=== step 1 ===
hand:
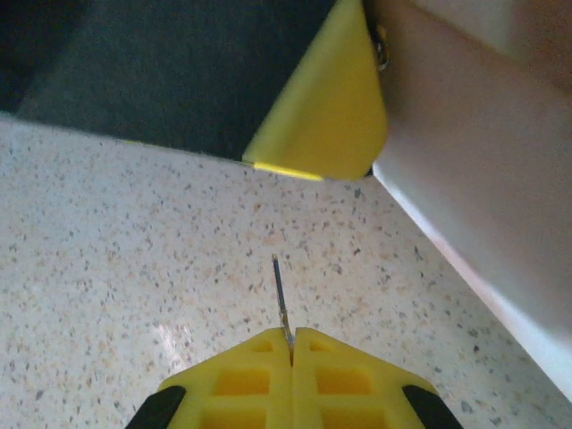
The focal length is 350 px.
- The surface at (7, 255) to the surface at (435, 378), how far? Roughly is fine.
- 10 in
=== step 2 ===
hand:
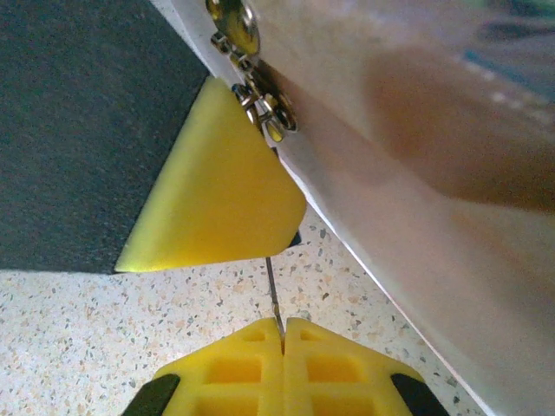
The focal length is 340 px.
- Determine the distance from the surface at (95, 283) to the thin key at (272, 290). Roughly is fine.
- 5 in
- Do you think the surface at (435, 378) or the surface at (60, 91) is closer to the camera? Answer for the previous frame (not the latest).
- The surface at (60, 91)
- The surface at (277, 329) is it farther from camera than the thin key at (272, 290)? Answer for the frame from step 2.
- No
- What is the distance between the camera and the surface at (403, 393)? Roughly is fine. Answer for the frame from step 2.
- 2 in
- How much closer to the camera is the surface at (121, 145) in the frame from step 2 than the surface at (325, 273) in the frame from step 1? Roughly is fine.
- 4 in
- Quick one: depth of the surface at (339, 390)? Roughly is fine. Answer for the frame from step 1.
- 3 in
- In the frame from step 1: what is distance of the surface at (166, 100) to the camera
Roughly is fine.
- 2 in
